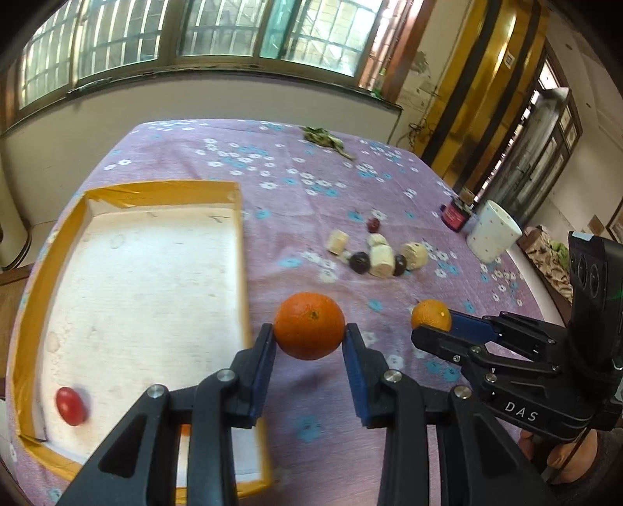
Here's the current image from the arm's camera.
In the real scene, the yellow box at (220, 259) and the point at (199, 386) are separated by 190 mm, point to point.
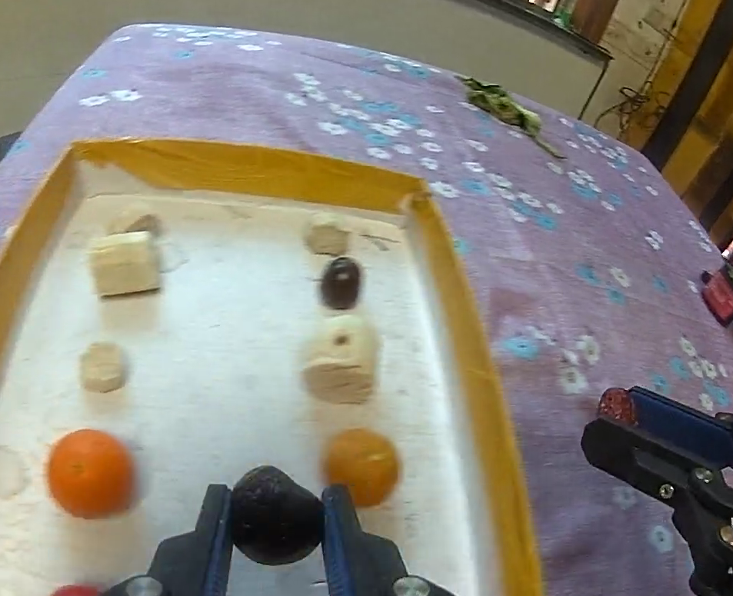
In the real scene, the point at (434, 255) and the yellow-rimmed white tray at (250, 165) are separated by 125 mm, point to point.
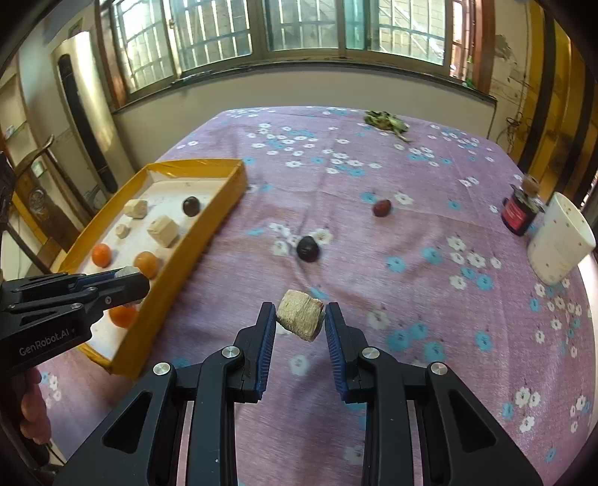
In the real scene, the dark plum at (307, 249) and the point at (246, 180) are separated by 161 mm, point to point.
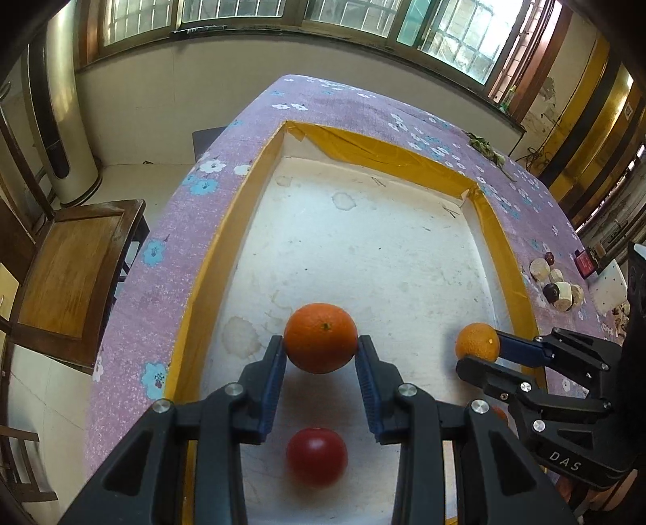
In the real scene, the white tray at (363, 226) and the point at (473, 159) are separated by 393 mm, point to point.
